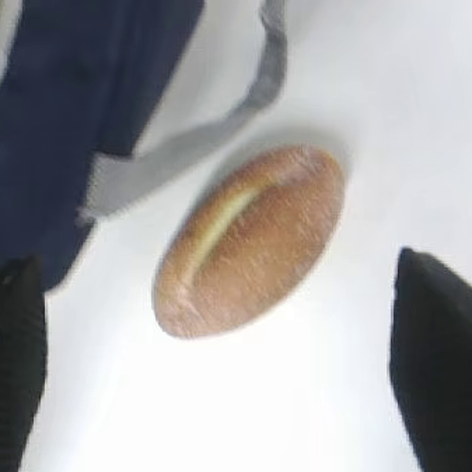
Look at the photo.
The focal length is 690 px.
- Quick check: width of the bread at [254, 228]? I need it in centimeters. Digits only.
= 5.8
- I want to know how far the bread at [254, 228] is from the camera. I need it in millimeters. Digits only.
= 306
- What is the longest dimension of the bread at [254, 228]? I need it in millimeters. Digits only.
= 117
